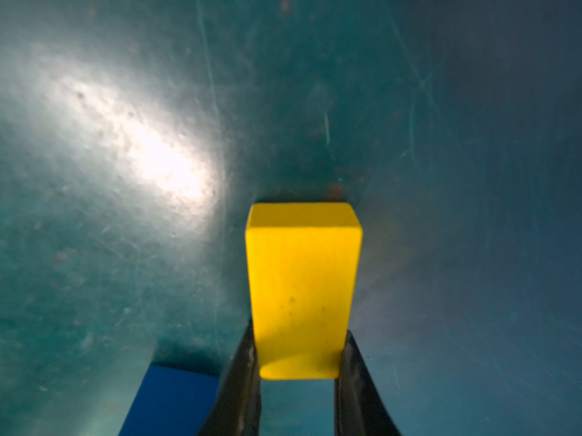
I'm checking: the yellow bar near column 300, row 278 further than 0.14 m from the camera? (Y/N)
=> N
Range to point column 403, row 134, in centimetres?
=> Roughly 6.3 cm
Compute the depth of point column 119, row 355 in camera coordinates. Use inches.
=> Roughly 3.8 in
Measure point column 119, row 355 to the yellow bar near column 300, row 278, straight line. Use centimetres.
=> Roughly 8.5 cm
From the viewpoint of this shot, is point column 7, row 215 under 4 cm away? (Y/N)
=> N
